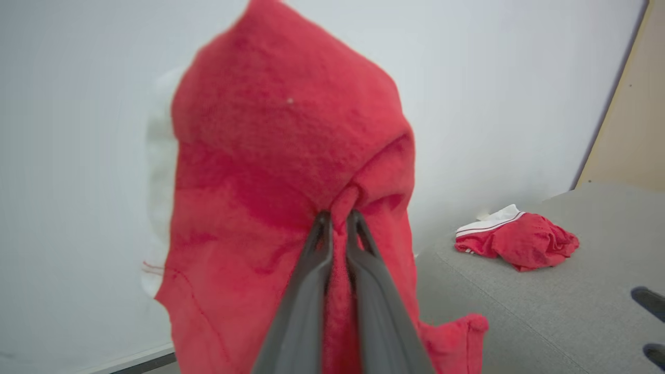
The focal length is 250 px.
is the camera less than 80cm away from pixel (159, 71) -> yes
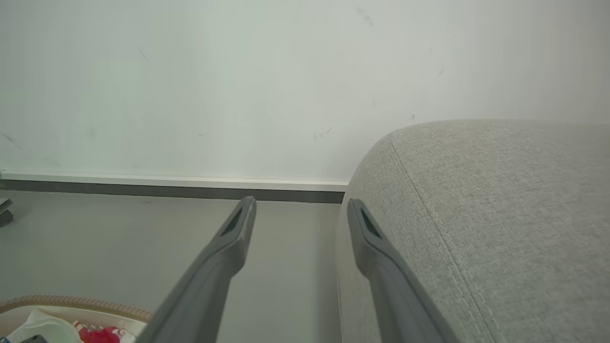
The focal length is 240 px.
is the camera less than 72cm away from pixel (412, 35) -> yes
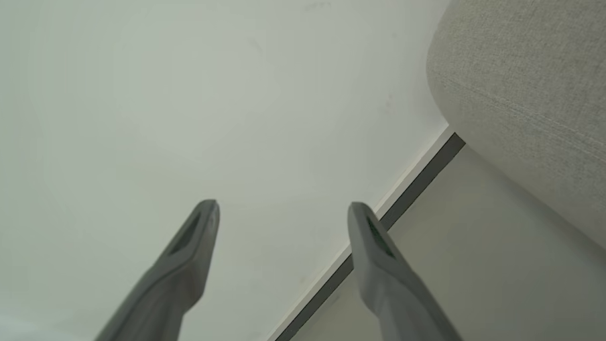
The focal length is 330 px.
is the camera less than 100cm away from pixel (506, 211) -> yes
